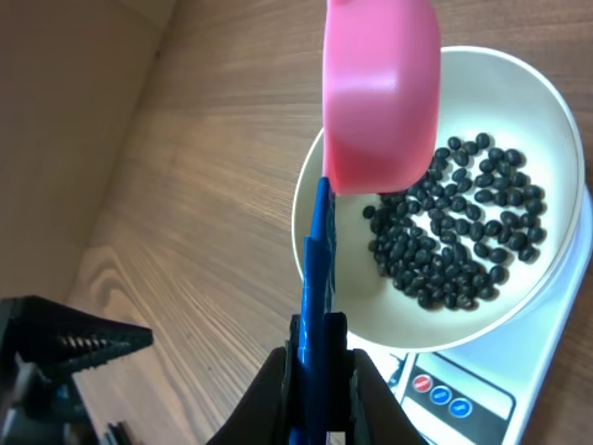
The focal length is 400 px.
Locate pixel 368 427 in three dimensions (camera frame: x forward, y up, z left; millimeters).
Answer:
(60, -31, -11)

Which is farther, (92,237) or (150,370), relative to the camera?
(92,237)

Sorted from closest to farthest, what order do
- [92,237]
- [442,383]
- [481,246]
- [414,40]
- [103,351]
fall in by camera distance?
[414,40]
[481,246]
[442,383]
[103,351]
[92,237]

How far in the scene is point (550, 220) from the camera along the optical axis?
0.211 m

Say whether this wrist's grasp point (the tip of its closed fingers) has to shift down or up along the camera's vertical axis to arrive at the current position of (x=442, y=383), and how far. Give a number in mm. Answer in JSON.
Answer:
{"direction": "down", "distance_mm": 70}

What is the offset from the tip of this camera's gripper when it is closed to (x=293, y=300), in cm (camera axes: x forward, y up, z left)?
(30.1, -4.2, 0.8)

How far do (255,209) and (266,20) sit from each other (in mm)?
284

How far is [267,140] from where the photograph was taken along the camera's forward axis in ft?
1.606

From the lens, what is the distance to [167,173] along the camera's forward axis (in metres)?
0.671

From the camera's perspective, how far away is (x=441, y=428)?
9.85 inches

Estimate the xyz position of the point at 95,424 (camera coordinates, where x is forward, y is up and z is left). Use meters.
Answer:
(0.642, -0.316, 0.313)

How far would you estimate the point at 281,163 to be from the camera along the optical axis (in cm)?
46.1

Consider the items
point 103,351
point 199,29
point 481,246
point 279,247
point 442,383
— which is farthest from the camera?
point 199,29

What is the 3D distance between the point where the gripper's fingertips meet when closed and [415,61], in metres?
0.088

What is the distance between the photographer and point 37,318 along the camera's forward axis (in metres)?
0.250

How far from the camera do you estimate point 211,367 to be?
0.465m

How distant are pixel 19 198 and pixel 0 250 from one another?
4.14 inches

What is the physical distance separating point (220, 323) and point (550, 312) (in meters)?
0.351

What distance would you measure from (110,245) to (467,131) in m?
0.701

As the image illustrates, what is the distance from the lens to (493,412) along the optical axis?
0.228m

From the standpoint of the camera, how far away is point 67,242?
0.848 metres

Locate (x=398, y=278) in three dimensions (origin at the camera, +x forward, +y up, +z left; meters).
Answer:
(0.266, -0.038, -0.069)

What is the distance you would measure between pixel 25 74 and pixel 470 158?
2.591ft

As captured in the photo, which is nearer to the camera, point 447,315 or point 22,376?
point 447,315

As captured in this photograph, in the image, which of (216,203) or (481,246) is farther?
(216,203)

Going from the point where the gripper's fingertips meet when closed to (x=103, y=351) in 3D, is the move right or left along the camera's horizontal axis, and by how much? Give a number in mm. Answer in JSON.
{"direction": "left", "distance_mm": 134}

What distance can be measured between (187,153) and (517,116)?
1.688 ft
